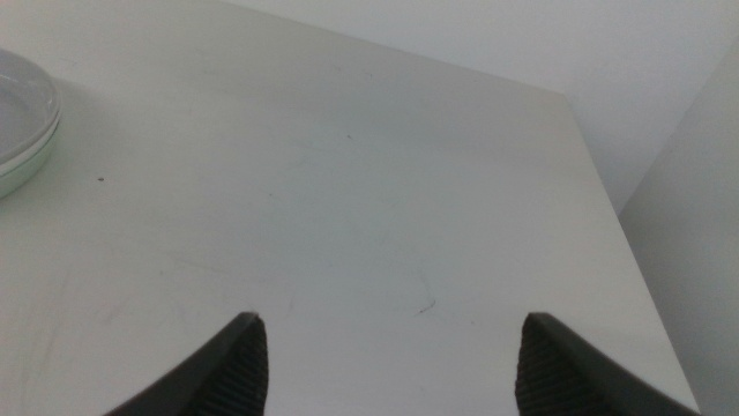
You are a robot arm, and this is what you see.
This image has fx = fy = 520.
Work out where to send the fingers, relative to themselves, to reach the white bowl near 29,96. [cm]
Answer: It's 24.1 cm left, 2.1 cm up and 26.2 cm forward.
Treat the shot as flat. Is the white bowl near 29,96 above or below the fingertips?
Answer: In the shot, the white bowl near 29,96 is above the fingertips.
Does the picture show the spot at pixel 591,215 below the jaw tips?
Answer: No.
